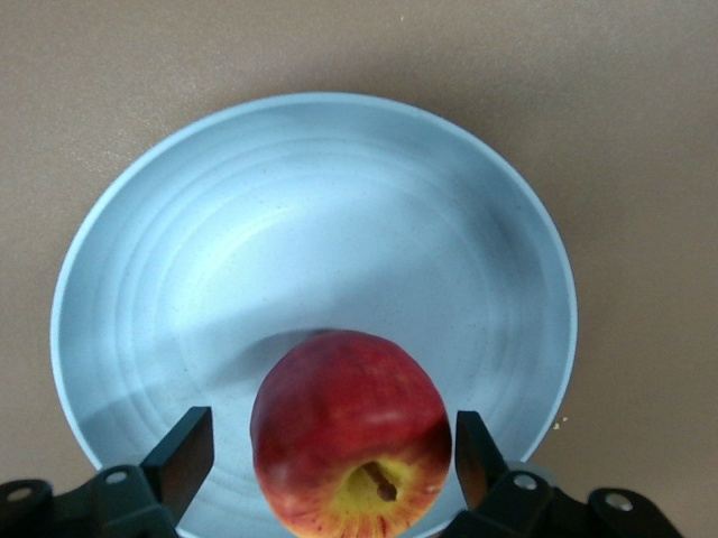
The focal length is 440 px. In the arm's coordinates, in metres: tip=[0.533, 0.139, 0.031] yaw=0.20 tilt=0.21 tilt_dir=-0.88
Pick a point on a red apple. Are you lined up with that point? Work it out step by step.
Red apple: at (350, 430)
Going straight down, the gripper lands at: (335, 438)
Gap right in the picture ≈ 0.005 m
Gap up in the picture ≈ 0.023 m
Picture right, in the arm's axes = (cos(yaw), sin(yaw)) = (cos(0.20), sin(0.20)) = (0.980, 0.199)
Picture up, in the arm's axes = (-sin(yaw), cos(yaw)) = (-0.199, 0.980)
Move = gap right × picture right + gap up × picture up = 0.005 × (0.980, 0.199) + 0.023 × (-0.199, 0.980) = (0.000, 0.024) m
New position = tip + move = (0.533, 0.139) + (0.000, 0.024) = (0.533, 0.163) m
Distance to move = √(0.000² + 0.024²) = 0.024 m
Lined up (within 0.02 m)? 0.024 ≥ 0.02, so no
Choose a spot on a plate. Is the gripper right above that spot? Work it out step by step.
Plate: at (290, 218)
Going straight down, the gripper lands at: (335, 438)
Gap right in the picture ≈ -0.014 m
Gap up in the picture ≈ 0.079 m
Picture right, in the arm's axes = (cos(yaw), sin(yaw)) = (cos(0.20), sin(0.20)) = (0.980, 0.199)
Picture up, in the arm's axes = (-sin(yaw), cos(yaw)) = (-0.199, 0.980)
Move = gap right × picture right + gap up × picture up = -0.014 × (0.980, 0.199) + 0.079 × (-0.199, 0.980) = (-0.029, 0.075) m
New position = tip + move = (0.533, 0.139) + (-0.029, 0.075) = (0.504, 0.214) m
Distance to move = √((-0.029)² + 0.075²) = 0.080 m
Lined up (within 0.02 m)? 0.080 ≥ 0.02, so no
